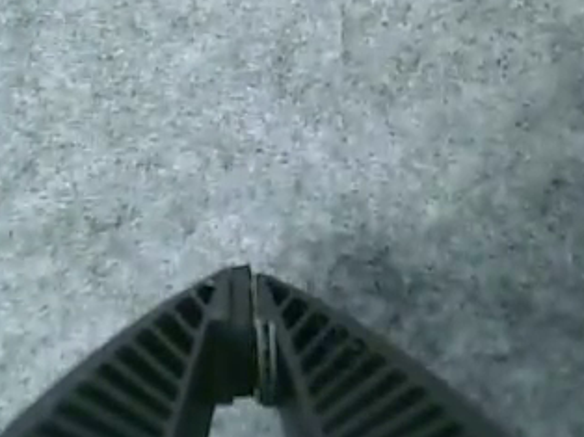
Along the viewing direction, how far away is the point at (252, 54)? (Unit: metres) 0.188
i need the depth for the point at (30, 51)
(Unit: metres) 0.191
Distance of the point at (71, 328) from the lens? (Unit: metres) 0.171
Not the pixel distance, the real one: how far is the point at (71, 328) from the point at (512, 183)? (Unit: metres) 0.095
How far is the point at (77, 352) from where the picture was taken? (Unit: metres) 0.170
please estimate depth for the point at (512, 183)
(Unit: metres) 0.175
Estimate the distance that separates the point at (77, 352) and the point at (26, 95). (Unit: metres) 0.059
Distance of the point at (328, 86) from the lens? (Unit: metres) 0.184
